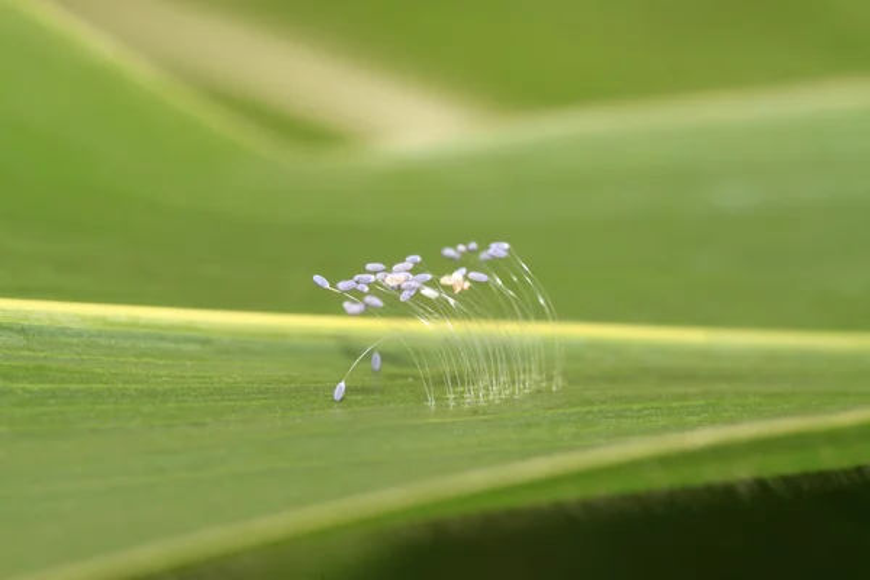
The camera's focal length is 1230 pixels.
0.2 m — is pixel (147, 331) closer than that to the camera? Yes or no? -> yes
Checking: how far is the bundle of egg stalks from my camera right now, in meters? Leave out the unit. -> 0.064
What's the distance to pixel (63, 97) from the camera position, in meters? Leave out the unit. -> 0.075
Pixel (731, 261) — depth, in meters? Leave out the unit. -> 0.075
